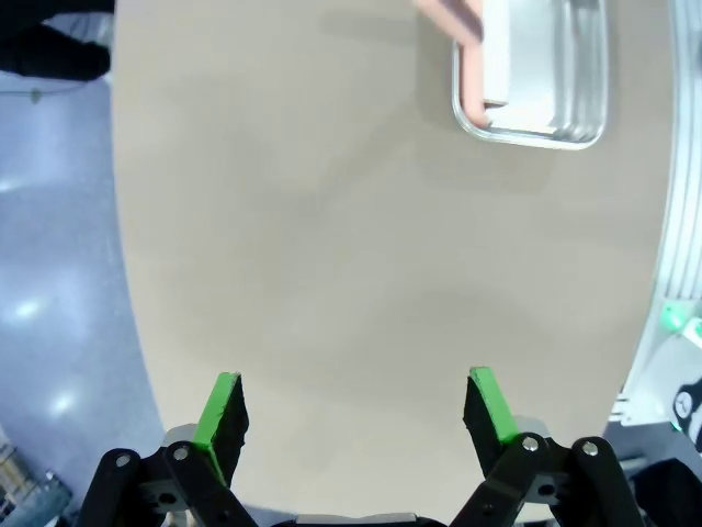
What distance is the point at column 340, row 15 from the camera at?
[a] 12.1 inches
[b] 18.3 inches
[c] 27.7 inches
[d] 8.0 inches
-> a
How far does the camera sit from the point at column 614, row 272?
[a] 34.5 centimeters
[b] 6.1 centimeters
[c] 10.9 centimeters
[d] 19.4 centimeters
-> a
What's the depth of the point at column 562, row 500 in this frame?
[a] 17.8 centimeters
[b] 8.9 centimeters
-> b
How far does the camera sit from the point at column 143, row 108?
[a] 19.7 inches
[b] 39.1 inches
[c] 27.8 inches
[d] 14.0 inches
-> d
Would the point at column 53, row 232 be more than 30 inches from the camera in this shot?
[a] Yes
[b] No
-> a
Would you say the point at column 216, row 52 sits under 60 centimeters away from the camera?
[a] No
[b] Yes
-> b
